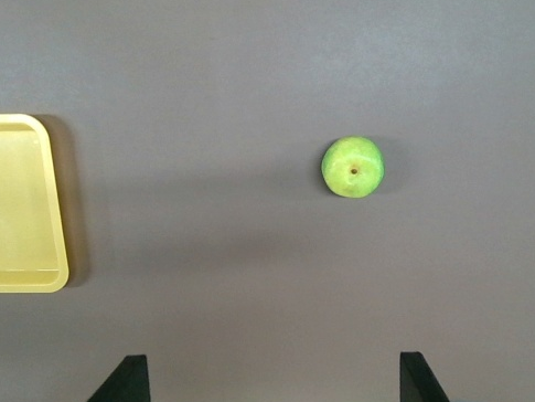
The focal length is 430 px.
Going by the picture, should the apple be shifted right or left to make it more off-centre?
right
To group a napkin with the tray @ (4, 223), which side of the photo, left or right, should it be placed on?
left
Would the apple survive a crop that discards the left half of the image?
yes
